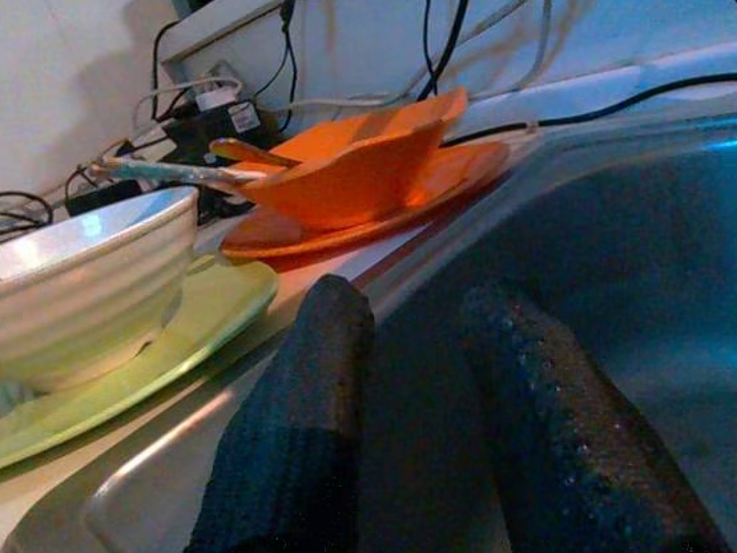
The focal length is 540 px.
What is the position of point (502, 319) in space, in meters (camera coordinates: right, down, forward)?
(0.021, 0.007, 0.081)

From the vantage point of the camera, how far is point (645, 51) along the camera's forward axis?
15.72 inches

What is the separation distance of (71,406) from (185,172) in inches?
5.49

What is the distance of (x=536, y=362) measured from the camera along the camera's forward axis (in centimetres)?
7.1

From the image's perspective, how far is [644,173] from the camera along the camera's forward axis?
33.5 cm

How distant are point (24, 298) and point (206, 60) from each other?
0.68m

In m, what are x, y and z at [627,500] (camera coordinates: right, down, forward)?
(0.027, 0.023, 0.055)

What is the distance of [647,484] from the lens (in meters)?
0.06

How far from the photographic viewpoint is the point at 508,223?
0.32m

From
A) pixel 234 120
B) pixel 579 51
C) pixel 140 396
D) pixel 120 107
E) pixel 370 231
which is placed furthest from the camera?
pixel 120 107

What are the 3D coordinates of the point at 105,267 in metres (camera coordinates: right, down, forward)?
(-0.106, -0.004, 0.218)

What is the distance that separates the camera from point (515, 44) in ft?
1.52

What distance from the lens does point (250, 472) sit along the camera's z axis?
6.2 cm

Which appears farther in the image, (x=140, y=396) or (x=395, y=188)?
(x=395, y=188)

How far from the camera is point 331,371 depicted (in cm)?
7.3

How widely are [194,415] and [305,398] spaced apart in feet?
0.50

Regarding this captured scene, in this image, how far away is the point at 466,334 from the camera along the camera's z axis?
90 millimetres

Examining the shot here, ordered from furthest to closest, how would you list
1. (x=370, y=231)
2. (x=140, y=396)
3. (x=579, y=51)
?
(x=579, y=51)
(x=370, y=231)
(x=140, y=396)

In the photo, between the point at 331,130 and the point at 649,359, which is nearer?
the point at 649,359

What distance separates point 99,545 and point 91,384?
0.377 ft

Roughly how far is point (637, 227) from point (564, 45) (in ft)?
0.62

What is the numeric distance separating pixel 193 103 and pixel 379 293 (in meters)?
0.54
